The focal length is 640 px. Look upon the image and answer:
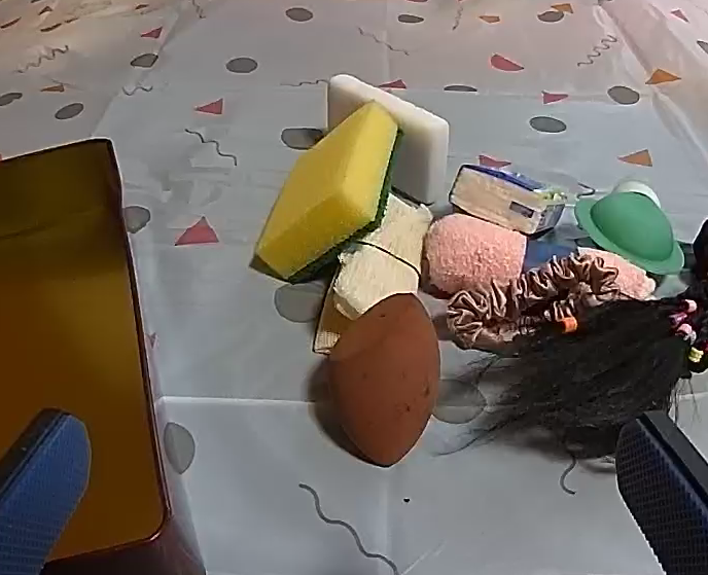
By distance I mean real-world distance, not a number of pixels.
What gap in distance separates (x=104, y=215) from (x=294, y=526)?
25.1 centimetres

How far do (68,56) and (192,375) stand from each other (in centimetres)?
48.7

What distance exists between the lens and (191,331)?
32.2 cm

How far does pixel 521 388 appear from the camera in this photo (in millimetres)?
297

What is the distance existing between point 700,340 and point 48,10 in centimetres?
89.1

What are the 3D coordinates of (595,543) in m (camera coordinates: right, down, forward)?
(0.100, 0.109, 0.236)

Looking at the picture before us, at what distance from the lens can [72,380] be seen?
29.6cm

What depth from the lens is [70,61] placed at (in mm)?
603

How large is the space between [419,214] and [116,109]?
30.6 centimetres

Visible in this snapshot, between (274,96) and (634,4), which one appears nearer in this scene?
(274,96)

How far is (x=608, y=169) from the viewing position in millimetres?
449

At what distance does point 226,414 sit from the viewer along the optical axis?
284 millimetres

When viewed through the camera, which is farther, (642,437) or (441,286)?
(441,286)

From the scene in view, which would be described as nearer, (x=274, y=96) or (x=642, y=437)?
(x=642, y=437)

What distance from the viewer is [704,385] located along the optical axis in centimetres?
29.7

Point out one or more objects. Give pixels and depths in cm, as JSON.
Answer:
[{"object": "patterned tablecloth", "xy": [459, 538], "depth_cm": 24.0}, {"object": "white foam block", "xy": [423, 147], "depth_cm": 38.1}, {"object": "yellow sponge", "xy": [328, 189], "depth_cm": 32.4}, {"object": "pink puff", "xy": [473, 252], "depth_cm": 32.8}, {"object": "brown egg-shaped sponge", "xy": [385, 382], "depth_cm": 25.3}, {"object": "beige cloth", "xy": [372, 265], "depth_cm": 32.8}]

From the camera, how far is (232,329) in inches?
12.77

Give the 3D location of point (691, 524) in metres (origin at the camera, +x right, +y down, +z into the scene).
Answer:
(0.051, 0.037, 0.082)
